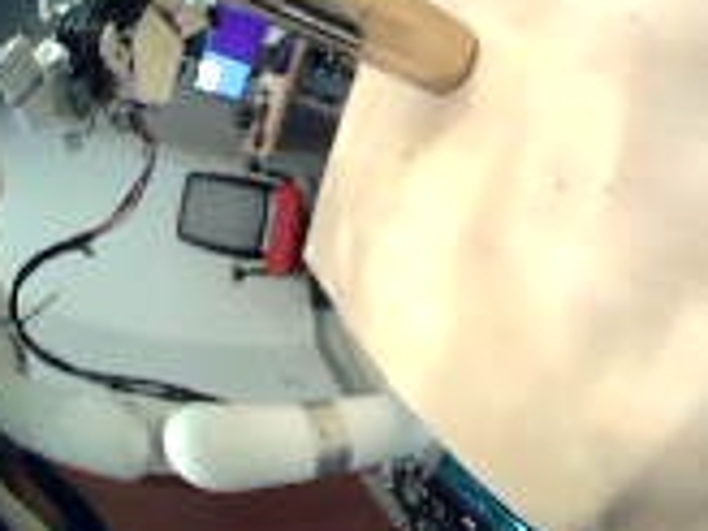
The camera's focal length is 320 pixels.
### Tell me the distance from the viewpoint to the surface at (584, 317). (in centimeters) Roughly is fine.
I'd say 21 centimeters.

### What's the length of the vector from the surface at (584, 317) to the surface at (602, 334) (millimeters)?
approx 19 millimeters

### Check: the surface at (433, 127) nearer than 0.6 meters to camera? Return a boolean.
True

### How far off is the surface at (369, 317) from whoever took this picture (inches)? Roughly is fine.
20 inches or so.

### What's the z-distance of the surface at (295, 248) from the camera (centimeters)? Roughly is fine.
That's 170 centimeters.

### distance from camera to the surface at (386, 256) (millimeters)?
Approximately 466 millimeters.

